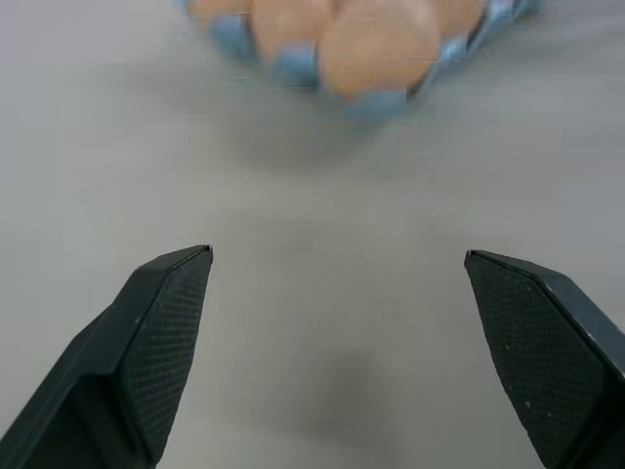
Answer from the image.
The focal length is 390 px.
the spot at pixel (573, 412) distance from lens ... 62 mm
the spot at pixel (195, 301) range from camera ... 89 mm
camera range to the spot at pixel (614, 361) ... 56 mm
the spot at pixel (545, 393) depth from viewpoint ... 69 mm
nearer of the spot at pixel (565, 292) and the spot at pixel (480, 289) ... The spot at pixel (565, 292)
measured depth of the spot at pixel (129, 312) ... 64 mm
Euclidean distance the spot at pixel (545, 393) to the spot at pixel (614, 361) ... 16 mm
